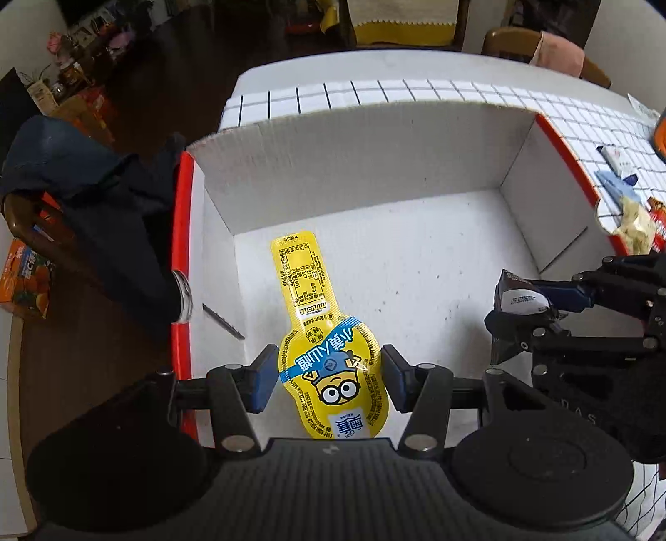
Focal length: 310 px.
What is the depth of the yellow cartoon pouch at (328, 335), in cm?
15.5
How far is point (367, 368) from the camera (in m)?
0.147
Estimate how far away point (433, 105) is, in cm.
18.6
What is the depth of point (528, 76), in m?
0.401
